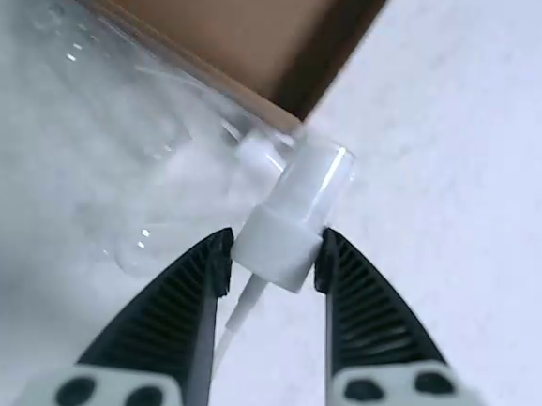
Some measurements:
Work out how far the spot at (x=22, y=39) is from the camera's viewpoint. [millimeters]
approximately 263 mm
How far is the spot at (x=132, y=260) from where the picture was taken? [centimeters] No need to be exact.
approximately 28 cm
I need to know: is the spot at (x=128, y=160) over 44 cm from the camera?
no
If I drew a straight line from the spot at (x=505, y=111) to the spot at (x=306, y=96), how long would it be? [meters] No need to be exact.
approximately 0.15 m
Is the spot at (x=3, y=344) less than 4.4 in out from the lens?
no
